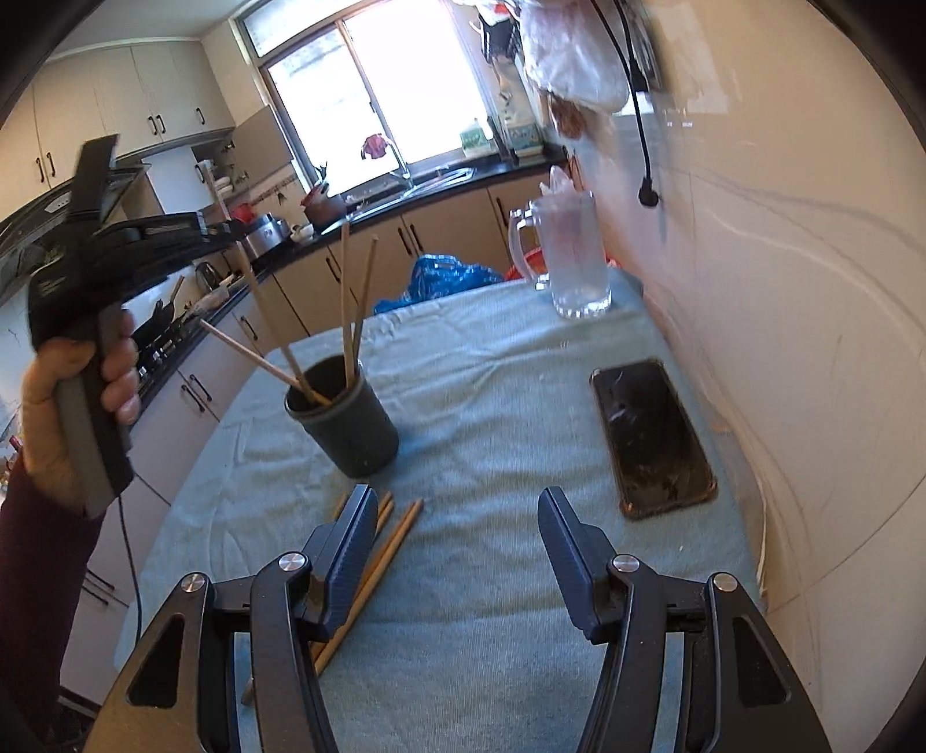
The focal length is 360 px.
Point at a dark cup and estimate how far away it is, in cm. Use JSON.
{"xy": [355, 432], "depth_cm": 31.2}
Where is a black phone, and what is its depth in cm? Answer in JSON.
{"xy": [664, 471], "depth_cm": 23.5}
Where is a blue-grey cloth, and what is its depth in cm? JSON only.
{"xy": [464, 652], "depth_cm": 19.4}
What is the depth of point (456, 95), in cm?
136.3
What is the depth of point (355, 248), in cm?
141.1
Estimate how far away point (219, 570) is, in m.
0.30
